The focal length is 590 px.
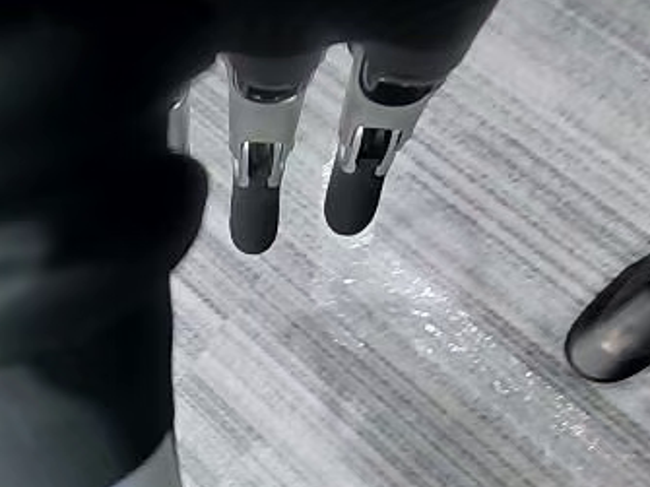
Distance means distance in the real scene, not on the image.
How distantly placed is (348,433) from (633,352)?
24.7 cm

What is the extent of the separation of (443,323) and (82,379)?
1.746 ft

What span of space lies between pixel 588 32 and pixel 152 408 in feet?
1.95

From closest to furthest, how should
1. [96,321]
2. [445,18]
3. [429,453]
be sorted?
[96,321]
[445,18]
[429,453]

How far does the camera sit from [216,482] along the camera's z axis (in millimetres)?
581

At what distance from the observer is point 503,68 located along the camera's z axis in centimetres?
58.0

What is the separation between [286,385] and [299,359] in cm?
3.0

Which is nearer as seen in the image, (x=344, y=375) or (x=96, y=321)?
(x=96, y=321)

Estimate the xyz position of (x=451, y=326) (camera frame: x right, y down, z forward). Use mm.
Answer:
(114, 79, 564)

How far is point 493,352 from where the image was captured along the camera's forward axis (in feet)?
1.83

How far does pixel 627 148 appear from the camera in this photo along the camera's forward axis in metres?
0.56

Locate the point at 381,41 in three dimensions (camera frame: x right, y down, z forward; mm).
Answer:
(6, -24, 79)

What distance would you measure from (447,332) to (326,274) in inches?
4.88

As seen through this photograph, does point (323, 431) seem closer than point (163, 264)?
No

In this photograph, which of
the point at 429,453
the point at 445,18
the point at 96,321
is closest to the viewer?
the point at 96,321

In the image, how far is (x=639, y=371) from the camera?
1.764ft

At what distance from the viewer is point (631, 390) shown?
53.9 centimetres

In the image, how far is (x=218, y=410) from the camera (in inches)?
23.23

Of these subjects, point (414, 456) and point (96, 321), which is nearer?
point (96, 321)

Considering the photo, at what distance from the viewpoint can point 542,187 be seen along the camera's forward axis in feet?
1.85

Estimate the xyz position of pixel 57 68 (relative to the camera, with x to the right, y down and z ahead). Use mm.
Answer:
(-21, -14, 46)

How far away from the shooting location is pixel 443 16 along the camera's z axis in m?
0.08

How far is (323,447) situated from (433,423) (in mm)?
107
